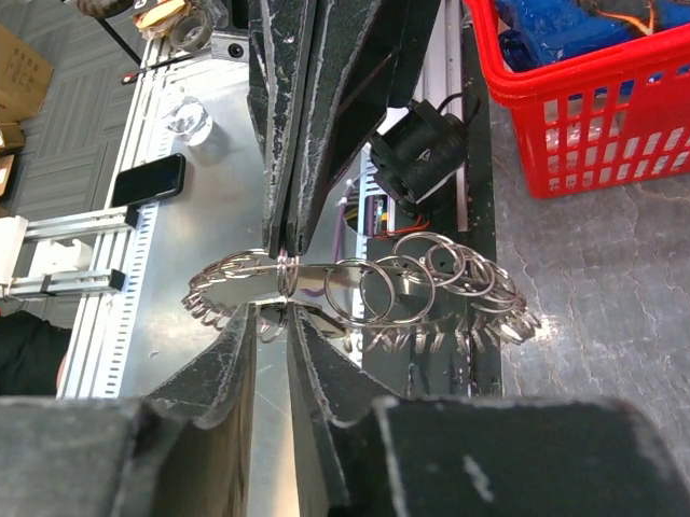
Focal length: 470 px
| the basket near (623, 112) left/right of gripper | right |
| depth of the basket (cm) | 34 |
